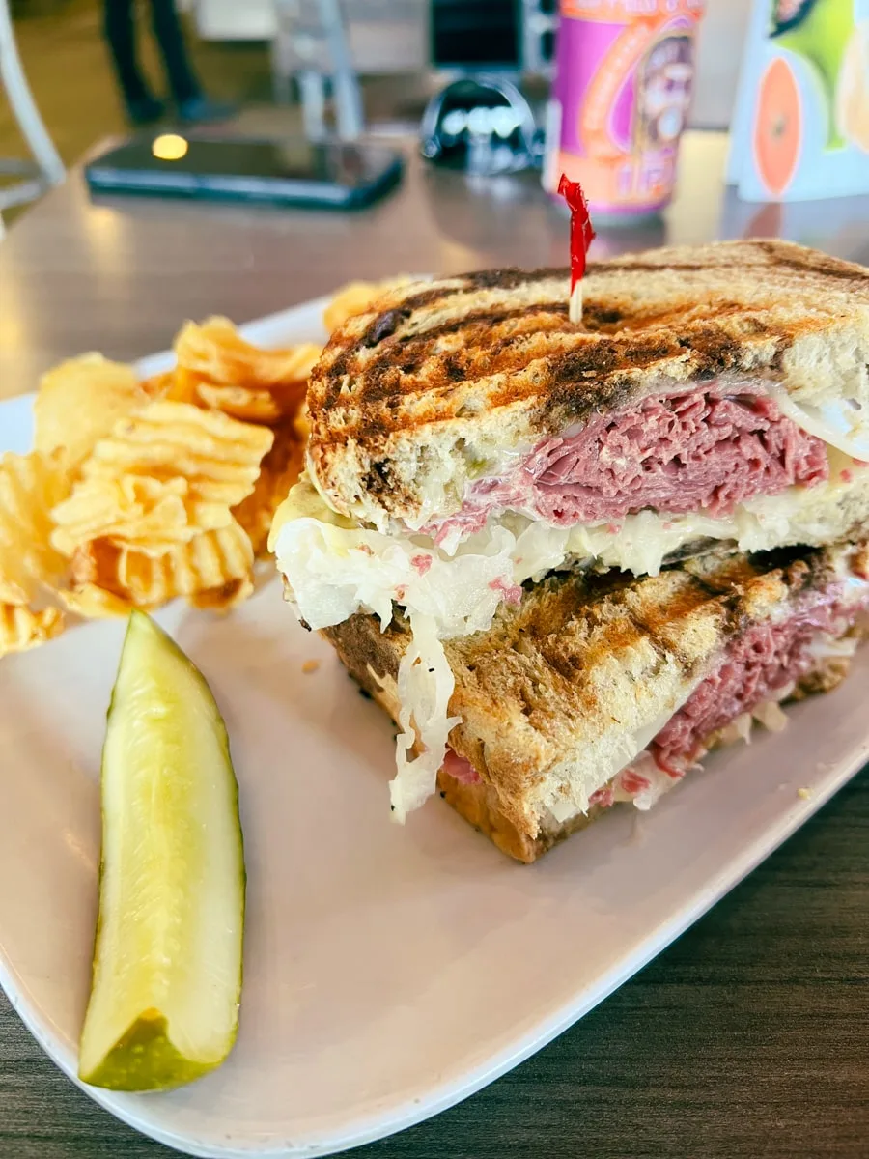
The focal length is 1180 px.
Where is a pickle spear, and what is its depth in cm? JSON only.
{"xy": [166, 876], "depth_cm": 23.1}
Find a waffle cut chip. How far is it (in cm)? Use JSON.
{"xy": [183, 459], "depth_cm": 31.9}
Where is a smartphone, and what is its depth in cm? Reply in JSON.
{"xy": [249, 169], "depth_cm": 56.8}
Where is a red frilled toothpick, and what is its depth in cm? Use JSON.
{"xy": [577, 241], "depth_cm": 26.9}
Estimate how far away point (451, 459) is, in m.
0.254
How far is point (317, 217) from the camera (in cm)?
55.3
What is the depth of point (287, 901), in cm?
24.7
